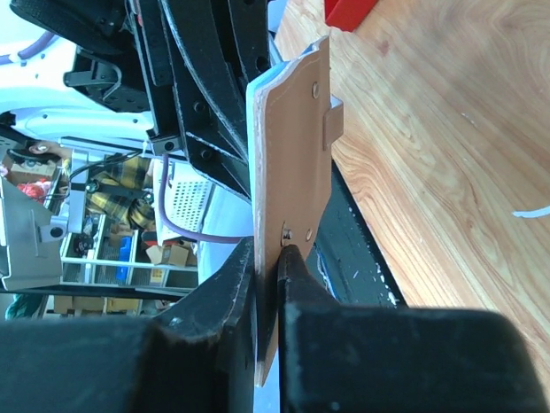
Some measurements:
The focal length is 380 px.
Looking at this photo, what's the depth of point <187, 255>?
I'd estimate 435.8 cm.
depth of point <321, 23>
Estimated at 47.1 cm.
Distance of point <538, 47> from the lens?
It's roughly 19.5 cm from the lens.
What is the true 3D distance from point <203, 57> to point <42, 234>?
It's about 80.7 cm.
